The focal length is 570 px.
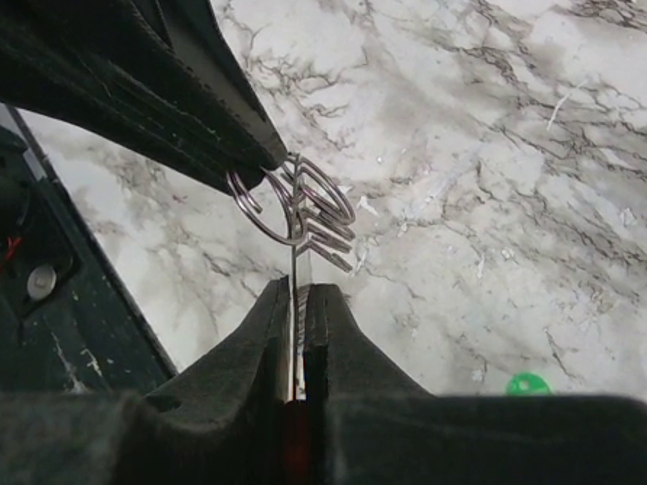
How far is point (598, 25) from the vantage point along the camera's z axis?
356 millimetres

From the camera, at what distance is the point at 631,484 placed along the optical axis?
31 mm

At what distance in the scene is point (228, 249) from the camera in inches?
16.35

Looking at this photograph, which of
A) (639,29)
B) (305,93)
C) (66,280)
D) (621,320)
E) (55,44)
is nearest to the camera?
(55,44)

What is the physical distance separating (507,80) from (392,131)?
82mm

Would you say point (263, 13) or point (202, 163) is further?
point (263, 13)

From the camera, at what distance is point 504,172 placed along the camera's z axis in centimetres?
35.3

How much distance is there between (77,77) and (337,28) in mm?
380

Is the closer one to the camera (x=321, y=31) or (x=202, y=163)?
(x=202, y=163)

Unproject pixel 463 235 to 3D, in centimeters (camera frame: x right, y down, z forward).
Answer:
(8.6, -0.4, 35.2)

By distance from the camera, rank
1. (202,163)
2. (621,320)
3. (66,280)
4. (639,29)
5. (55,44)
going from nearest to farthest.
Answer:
(55,44) < (202,163) < (621,320) < (639,29) < (66,280)

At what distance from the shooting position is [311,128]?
1.373 feet

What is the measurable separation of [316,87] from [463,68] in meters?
0.109

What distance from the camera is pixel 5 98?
85 mm

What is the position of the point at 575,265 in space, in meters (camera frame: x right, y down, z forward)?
(0.143, 0.013, 0.322)

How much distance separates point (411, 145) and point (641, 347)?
0.599ft

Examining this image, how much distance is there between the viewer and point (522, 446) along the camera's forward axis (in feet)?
0.107

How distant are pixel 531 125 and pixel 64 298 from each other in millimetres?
376

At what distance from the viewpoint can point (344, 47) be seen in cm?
42.8

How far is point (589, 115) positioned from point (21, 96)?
335 mm

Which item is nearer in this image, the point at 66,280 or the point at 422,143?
the point at 422,143

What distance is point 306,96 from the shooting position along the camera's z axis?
1.406 feet

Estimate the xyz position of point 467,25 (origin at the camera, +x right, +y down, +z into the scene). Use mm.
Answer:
(101, -152, 393)
